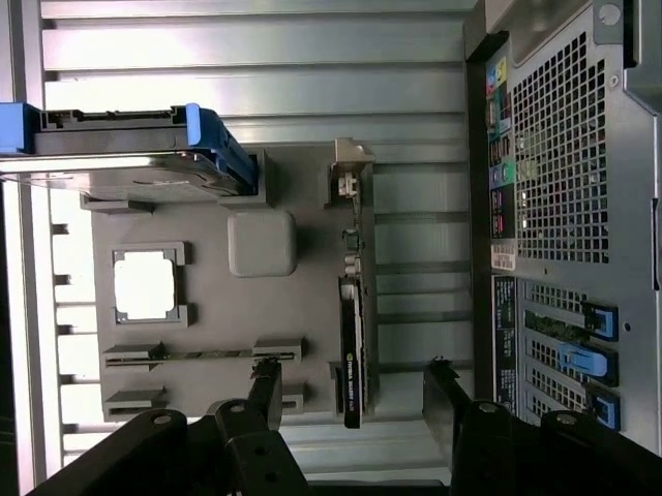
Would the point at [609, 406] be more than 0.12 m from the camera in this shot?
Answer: yes
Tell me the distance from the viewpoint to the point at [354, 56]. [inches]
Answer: It's about 12.5 in away.
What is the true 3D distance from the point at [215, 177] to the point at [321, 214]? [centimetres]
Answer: I get 12.1 cm.
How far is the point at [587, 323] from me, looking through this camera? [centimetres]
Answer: That's 19.4 cm.
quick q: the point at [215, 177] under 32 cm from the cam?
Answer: yes
